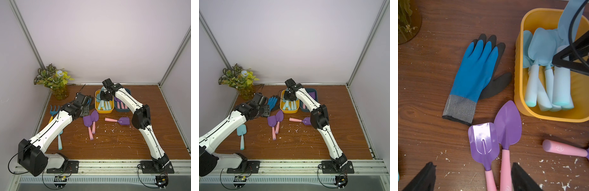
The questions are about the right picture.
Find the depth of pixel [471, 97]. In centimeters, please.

25.9 centimeters.

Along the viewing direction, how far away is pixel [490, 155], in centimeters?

25.5 centimeters, roughly.

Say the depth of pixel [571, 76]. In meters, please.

It's about 0.331 meters away.

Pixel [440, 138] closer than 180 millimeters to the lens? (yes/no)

No

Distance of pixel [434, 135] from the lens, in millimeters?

Depth: 242 millimeters.

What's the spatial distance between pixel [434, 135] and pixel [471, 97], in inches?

Around 5.2 inches.

